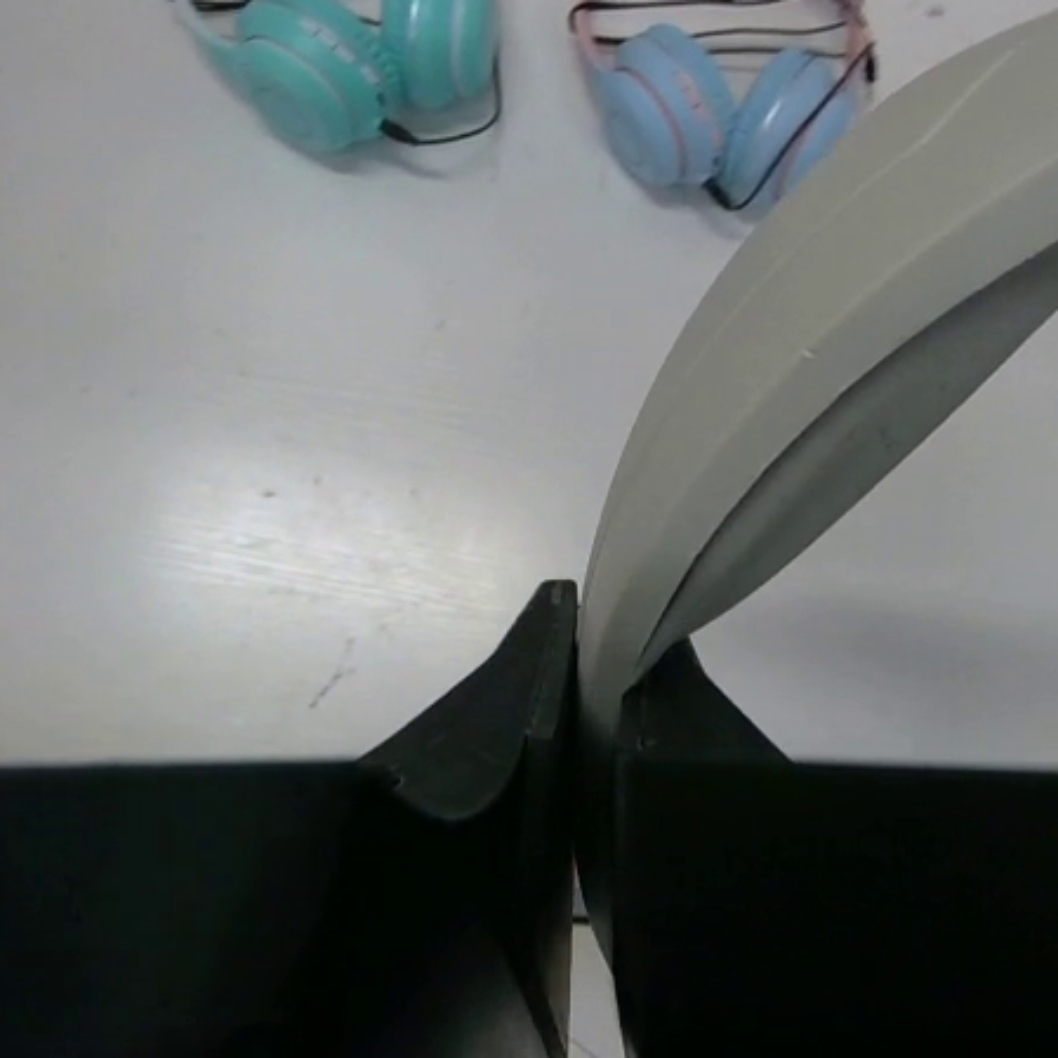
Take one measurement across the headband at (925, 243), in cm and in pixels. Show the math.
Actual span ≈ 2.7 cm
Endpoints: (845, 139), (1009, 352)
Span in the image = √((1009 − 845)² + (352 − 139)²) = 269 px
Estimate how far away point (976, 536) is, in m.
0.56
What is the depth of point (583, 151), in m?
0.56
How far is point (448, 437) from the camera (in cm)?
51.6
